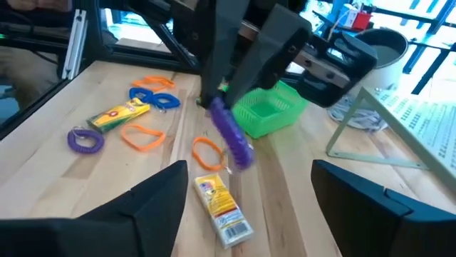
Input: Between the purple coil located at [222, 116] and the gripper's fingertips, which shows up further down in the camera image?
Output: the gripper's fingertips
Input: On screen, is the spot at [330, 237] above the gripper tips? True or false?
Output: false
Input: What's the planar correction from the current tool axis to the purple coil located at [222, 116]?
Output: left 1.5 cm; up 2.1 cm
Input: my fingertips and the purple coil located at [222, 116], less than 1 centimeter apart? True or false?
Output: false
